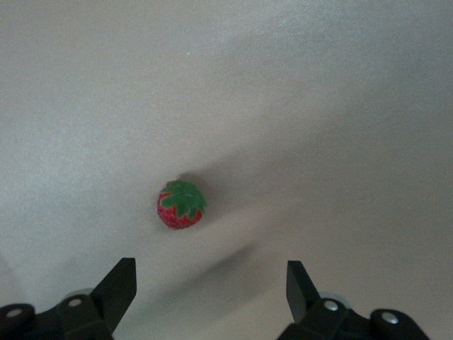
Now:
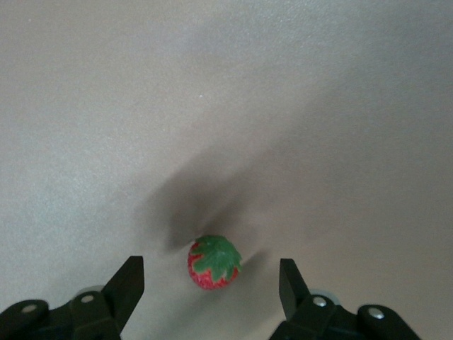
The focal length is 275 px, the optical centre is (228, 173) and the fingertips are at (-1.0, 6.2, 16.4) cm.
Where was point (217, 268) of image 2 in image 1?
[182, 206]
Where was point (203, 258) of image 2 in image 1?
[171, 196]
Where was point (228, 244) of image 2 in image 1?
[196, 190]
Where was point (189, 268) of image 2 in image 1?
[158, 205]
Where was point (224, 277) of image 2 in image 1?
[187, 215]
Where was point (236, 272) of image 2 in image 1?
[199, 214]
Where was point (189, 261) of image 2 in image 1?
[158, 198]
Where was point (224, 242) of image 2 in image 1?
[191, 187]
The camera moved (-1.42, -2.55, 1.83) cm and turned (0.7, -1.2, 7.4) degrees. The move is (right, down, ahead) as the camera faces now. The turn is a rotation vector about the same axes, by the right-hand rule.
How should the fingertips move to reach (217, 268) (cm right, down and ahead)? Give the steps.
Same point in image 1: (182, 206)
Lens distortion: small
Corrected for the turn = (182, 206) rotated by (-0.7, 1.2, -7.4) degrees = (193, 215)
Parallax in y = 215 - 268 = -53 px
Pixels from centre = 215 - 173 = 42 px
Depth = (focal length × move down - pixels from centre × move ahead) / parallax = (275 × (-2.55) - 42 × 1.83) / (-53) = (-701.25 - 76.86) / (-53) = -778.11 / (-53) = 14.7 cm
Right of the camera = (x - centre x) × depth / focal length = (217 - 228) × 14.7 / 275 = -0.6 cm
Down from the camera = (y - centre y) × depth / focal length = (268 - 173) × 14.7 / 275 = 5.1 cm
Offset = (right, down, depth) - fingertips = (-0.6, 5.1, 14.7) - (-1.0, 6.2, 16.4) = (0.4, -1.1, -1.7) cm
Would closing now pinch that exact spot? maybe
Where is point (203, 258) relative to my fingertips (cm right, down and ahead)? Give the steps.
Same point in image 1: (171, 196)
Lens distortion: small
Corrected for the turn = (171, 196) rotated by (-0.7, 1.2, -7.4) degrees = (181, 206)
Parallax in y = 206 - 258 = -52 px
Pixels from centre = 206 - 173 = 33 px
Depth = (focal length × move down - pixels from centre × move ahead) / parallax = (275 × (-2.55) - 33 × 1.83) / (-52) = (-701.25 - 60.39) / (-52) = -761.64 / (-52) = 14.6 cm
Right of the camera = (x - centre x) × depth / focal length = (203 - 228) × 14.6 / 275 = -1.3 cm
Down from the camera = (y - centre y) × depth / focal length = (258 - 173) × 14.6 / 275 = 4.5 cm
Offset = (right, down, depth) - fingertips = (-1.3, 4.5, 14.6) - (-1.0, 6.2, 16.4) = (-0.3, -1.7, -1.8) cm
Would closing now pinch that exact spot? no
